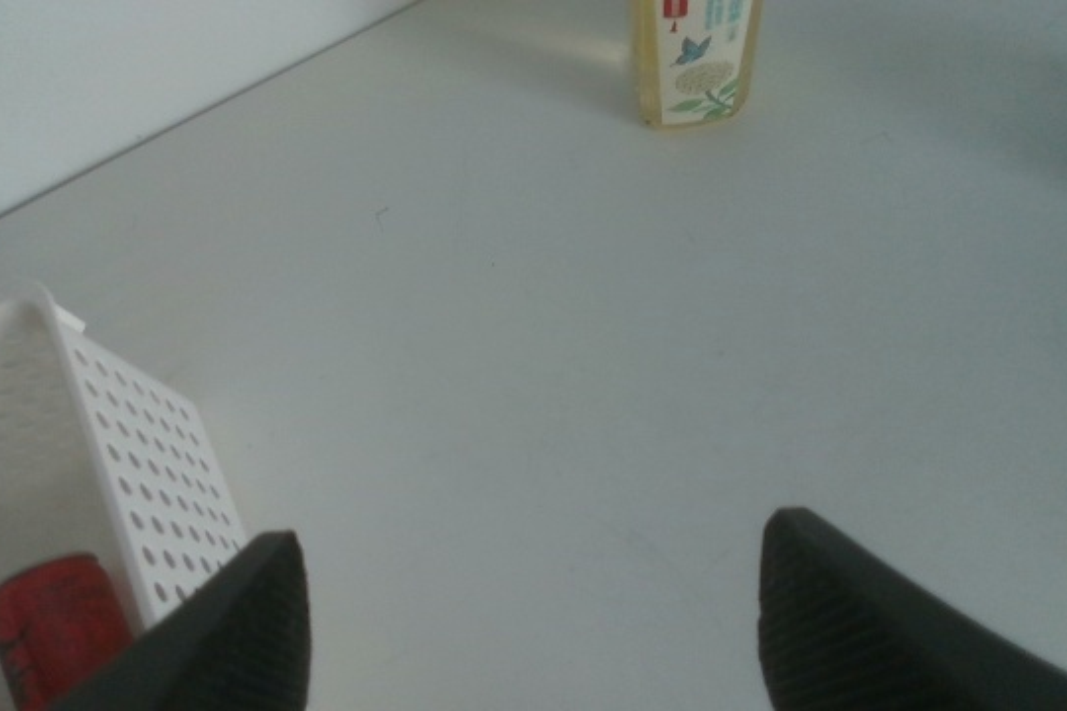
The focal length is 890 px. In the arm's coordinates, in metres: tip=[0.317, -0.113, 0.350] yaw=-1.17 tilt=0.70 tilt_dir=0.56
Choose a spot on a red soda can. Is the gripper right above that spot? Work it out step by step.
Red soda can: at (52, 609)
Spot straight below the gripper: (620, 633)
Gap right in the image: about -0.253 m
Gap up in the image: about 0.017 m
Image right, in the arm's axes = (cos(yaw), sin(yaw)) = (cos(-1.17), sin(-1.17)) = (0.390, -0.921)
Image up, in the arm's axes = (-sin(yaw), cos(yaw)) = (0.921, 0.390)
Move = gap right * image right + gap up * image up = -0.253 * (0.390, -0.921) + 0.017 * (0.921, 0.390) = (-0.083, 0.240) m
New position = tip + move = (0.317, -0.113) + (-0.083, 0.240) = (0.234, 0.127) m
Distance to move = sqrt((-0.083)^2 + 0.240^2) = 0.254 m
Lined up (within 0.02 m)? 0.254 >= 0.02, so no
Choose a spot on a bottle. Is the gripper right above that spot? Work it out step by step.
Bottle: at (694, 32)
Spot straight below the gripper: (620, 633)
Gap right in the image: about 0.055 m
Gap up in the image: about 0.273 m
Image right, in the arm's axes = (cos(yaw), sin(yaw)) = (cos(-1.17), sin(-1.17)) = (0.390, -0.921)
Image up, in the arm's axes = (-sin(yaw), cos(yaw)) = (0.921, 0.390)
Move = gap right * image right + gap up * image up = 0.055 * (0.390, -0.921) + 0.273 * (0.921, 0.390) = (0.273, 0.056) m
New position = tip + move = (0.317, -0.113) + (0.273, 0.056) = (0.590, -0.057) m
Distance to move = sqrt(0.273^2 + 0.056^2) = 0.279 m
Lined up (within 0.02 m)? 0.279 >= 0.02, so no
